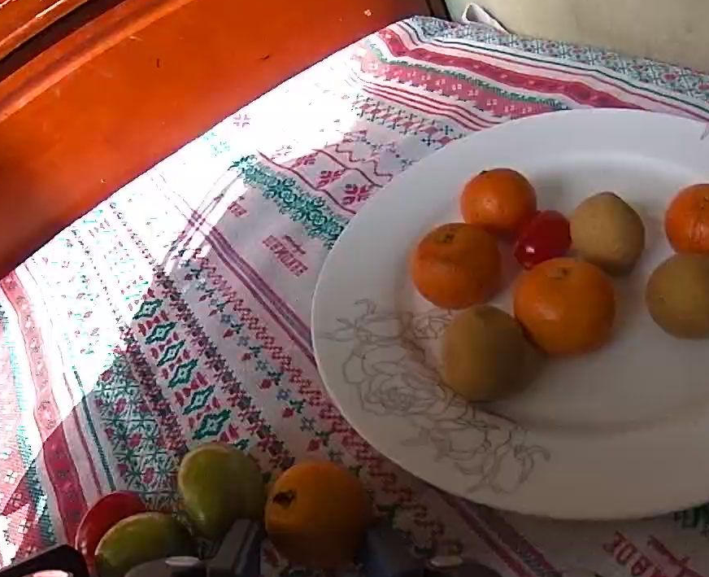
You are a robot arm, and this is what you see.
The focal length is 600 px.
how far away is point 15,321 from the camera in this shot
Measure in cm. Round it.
About 33 centimeters.
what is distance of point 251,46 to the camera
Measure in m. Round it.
About 0.39 meters.
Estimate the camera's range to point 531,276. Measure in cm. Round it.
About 18 centimeters.
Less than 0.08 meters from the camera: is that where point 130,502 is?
No.
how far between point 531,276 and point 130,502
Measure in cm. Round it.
About 15 centimeters.
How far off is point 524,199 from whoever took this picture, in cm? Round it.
About 22 centimeters.
